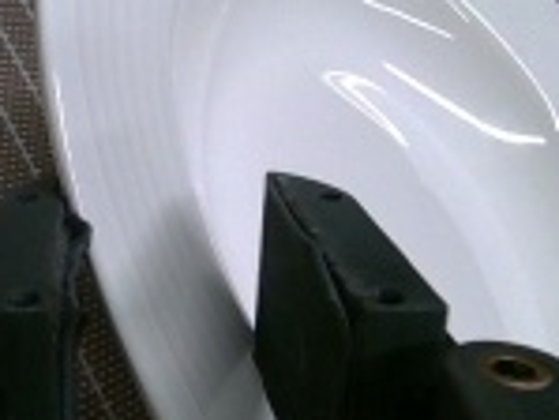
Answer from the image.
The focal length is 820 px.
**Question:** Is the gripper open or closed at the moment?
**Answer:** It's open.

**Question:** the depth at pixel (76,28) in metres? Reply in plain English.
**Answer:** The image puts pixel (76,28) at a depth of 0.099 m.

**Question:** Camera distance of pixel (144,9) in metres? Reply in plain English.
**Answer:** The distance from the camera to pixel (144,9) comes out to 0.123 m.

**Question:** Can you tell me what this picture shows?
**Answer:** A close-up of two dark gripper fingers on either side of the rim of a shiny white dish, which rests on a brown woven-looking surface.

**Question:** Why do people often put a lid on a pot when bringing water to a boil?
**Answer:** The lid traps heat, so the water boils faster.

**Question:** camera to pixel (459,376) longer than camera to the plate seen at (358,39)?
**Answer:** no

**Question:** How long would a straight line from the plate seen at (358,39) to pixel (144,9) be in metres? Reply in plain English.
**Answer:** The vector from the plate seen at (358,39) to pixel (144,9) has a length of 0.099 m.

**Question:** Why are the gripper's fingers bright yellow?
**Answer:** They're actually black.

